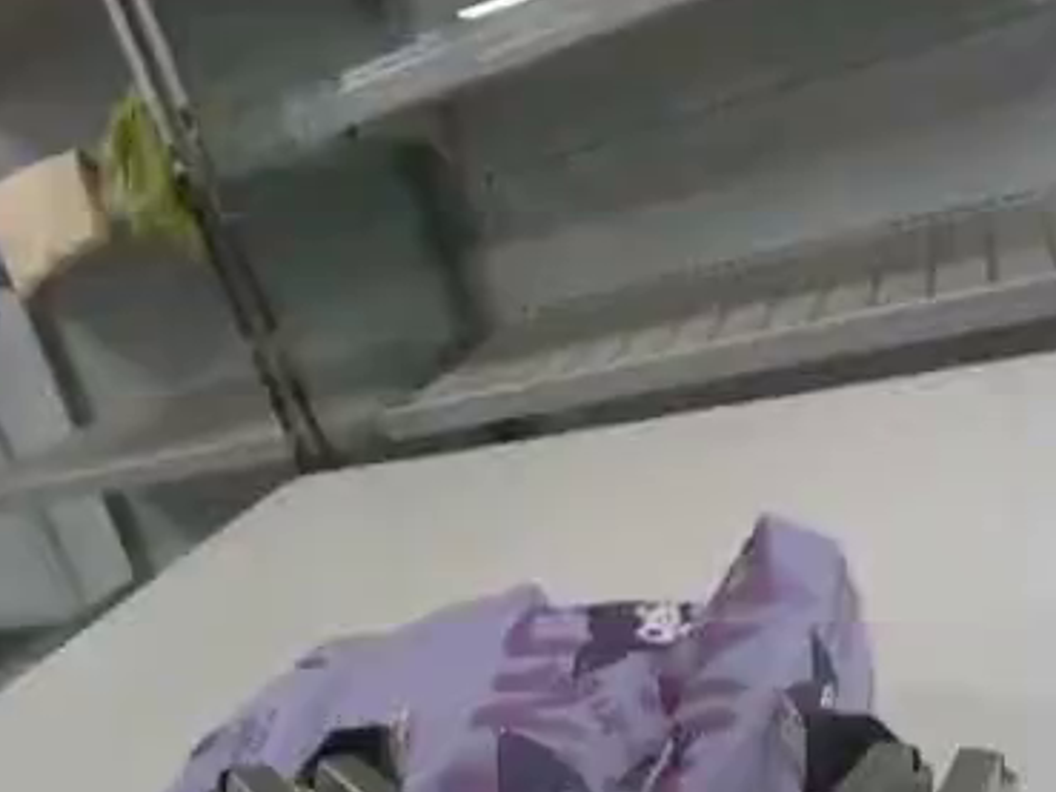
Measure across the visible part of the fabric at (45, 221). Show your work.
Physical size ≈ 14.1 cm
Edge pixels: (20, 170), (68, 265)
Size in pixels = √((68 - 20)² + (265 - 170)²) = 106 px
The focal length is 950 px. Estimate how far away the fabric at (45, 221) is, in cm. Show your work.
Distance = focal length · physical size / size in pixels = 950 · 14.1 / 106 = 126.4 cm
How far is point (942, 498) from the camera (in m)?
0.42
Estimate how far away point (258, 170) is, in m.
1.08
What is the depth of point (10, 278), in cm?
138.5
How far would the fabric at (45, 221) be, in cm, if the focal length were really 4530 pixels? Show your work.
Distance = focal length · physical size / size in pixels = 4530 · 14.1 / 106 = 602.6 cm
